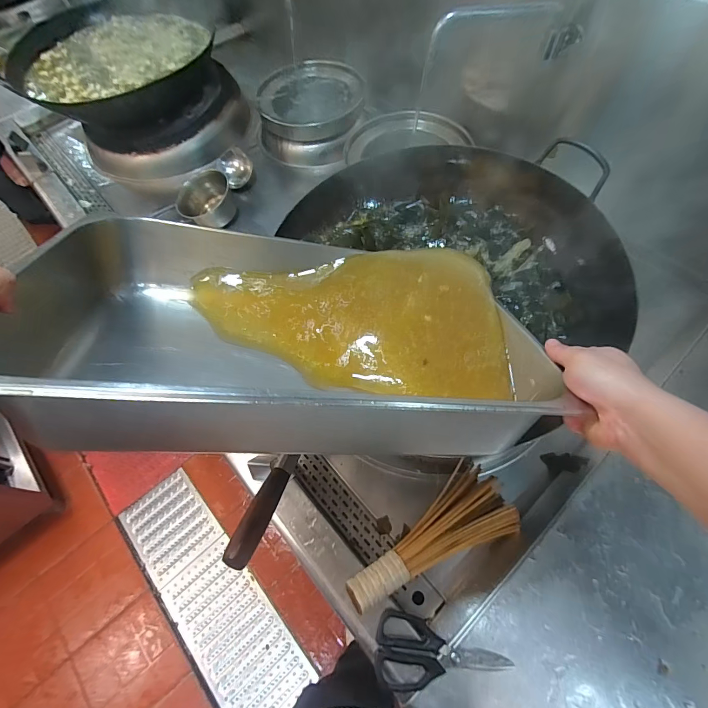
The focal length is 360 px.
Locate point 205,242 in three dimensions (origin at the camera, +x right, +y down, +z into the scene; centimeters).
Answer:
(-20.2, -15.0, 48.1)

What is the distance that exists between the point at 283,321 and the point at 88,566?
1.464 metres

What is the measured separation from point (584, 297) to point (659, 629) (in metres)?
0.496

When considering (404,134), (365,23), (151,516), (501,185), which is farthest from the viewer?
(151,516)

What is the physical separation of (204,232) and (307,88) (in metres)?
0.861

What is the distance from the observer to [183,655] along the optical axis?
1.146 m

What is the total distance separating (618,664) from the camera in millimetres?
499

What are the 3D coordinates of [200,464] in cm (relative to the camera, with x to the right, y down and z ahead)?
(-64.9, 46.8, 147.2)

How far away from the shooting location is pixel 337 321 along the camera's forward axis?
46.5 cm

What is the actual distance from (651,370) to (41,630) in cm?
194.7

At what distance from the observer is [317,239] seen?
71.3cm

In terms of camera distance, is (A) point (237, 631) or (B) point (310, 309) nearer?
(B) point (310, 309)

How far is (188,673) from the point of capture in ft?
3.685

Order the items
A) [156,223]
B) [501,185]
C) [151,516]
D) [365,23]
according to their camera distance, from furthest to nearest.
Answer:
[151,516] > [365,23] > [501,185] > [156,223]

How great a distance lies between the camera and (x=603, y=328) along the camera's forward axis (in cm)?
55.4

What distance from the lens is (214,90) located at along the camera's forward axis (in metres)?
1.075

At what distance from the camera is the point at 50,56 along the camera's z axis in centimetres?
102.2

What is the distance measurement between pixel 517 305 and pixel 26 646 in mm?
1805

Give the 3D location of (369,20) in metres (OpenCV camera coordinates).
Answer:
(0.045, -1.027, 1.128)

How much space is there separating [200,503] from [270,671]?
61.0 centimetres

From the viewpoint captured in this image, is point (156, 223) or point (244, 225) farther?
point (244, 225)

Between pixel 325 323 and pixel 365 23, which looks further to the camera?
pixel 365 23

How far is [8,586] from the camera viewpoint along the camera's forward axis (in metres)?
1.212
